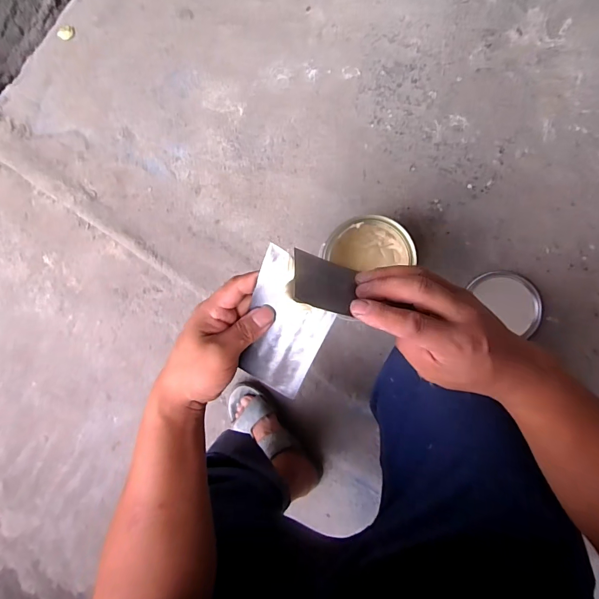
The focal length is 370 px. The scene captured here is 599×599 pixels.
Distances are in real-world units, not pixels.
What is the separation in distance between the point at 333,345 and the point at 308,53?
0.664 meters

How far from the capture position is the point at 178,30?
0.898 metres

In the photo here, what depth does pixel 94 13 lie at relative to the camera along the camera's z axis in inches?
36.67

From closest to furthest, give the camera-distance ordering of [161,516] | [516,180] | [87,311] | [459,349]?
[459,349] < [161,516] < [516,180] < [87,311]

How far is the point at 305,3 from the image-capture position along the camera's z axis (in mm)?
859

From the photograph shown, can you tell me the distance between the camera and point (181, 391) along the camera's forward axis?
1.053 ft

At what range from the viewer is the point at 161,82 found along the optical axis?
893 millimetres

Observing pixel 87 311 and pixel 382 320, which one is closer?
pixel 382 320

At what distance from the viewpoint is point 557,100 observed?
2.540 feet

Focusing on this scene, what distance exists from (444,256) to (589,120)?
0.409m

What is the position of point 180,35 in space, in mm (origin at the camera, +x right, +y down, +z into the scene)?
(-291, -645, 898)

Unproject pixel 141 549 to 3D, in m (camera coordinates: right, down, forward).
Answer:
(-0.129, 0.204, 0.308)

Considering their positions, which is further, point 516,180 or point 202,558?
point 516,180

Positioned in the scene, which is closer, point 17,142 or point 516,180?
point 516,180

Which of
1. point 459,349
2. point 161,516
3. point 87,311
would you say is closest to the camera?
point 459,349

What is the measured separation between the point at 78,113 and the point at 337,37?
2.157 feet

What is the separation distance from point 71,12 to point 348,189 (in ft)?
2.895

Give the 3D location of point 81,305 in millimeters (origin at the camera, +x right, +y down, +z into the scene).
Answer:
(-526, 14, 900)

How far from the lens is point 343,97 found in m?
0.831

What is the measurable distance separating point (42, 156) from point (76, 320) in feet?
1.363

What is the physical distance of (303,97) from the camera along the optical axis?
84.5 centimetres

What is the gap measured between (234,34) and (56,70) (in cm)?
48.3

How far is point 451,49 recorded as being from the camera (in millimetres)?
804
